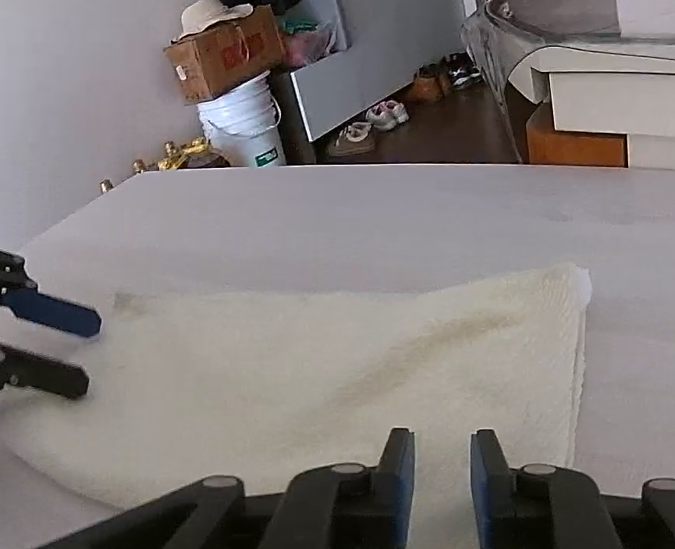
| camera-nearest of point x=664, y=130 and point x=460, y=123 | Point x=664, y=130 |
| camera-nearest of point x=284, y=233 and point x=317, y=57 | Point x=284, y=233 |
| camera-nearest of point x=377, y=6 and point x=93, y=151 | Point x=93, y=151 |
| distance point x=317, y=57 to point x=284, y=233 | 7 ft |
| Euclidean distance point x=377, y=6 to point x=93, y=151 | 5 ft |
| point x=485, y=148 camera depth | 7 ft |
